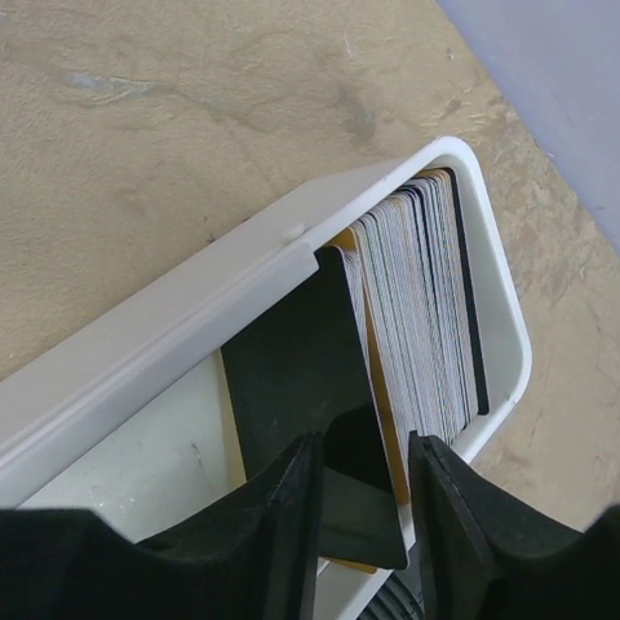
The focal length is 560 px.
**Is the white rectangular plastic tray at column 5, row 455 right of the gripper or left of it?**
left

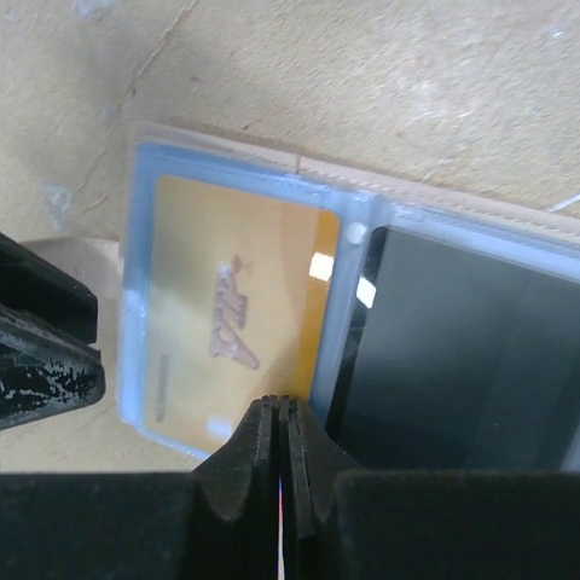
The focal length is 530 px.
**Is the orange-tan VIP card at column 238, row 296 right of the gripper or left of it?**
left

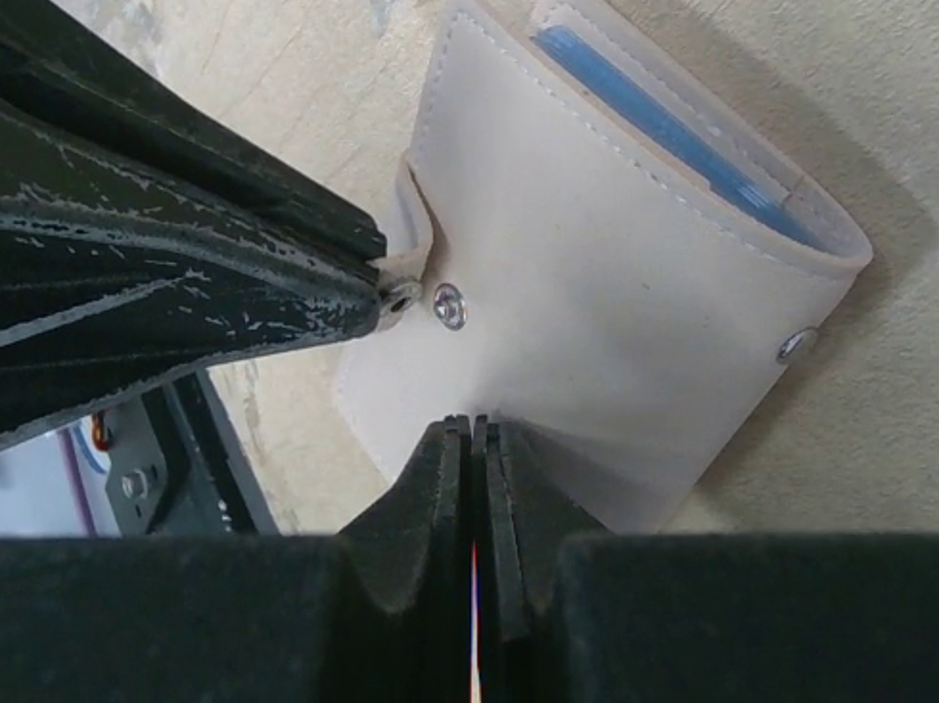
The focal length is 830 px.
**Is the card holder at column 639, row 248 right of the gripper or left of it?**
right

